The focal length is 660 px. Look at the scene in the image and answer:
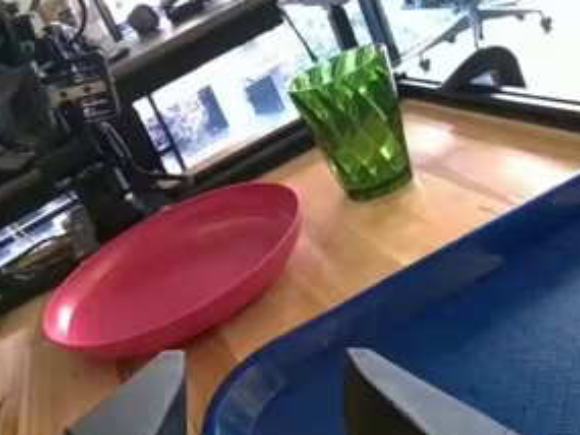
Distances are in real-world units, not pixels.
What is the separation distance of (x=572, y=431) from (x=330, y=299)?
0.206 m

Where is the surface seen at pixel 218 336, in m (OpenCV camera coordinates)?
(-0.054, 0.090, 0.489)

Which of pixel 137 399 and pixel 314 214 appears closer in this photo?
pixel 137 399

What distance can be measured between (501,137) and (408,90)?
0.215m

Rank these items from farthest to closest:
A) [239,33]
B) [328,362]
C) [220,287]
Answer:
1. [239,33]
2. [220,287]
3. [328,362]

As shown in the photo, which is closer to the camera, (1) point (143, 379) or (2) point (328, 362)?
(1) point (143, 379)

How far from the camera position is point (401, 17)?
3712mm

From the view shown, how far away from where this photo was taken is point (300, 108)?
595mm

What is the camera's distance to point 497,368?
1.143ft

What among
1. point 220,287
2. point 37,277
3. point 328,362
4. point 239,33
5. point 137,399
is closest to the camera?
point 137,399

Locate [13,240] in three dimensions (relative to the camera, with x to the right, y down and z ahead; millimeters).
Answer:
(-447, 37, 1019)

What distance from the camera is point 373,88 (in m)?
0.567

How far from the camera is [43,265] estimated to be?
2.434 ft

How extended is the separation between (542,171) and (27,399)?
0.445 meters

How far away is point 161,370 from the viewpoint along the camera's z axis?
3.59 inches

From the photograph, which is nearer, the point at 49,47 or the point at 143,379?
the point at 143,379

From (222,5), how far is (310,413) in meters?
0.997

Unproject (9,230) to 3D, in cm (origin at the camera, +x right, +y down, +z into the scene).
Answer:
(-47.0, 2.1, 105.6)

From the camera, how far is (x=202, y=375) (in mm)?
452

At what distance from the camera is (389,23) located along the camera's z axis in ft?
12.180

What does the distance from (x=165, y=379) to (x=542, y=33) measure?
380.2 centimetres

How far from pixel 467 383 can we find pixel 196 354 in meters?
0.207

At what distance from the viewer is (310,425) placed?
36.1 cm
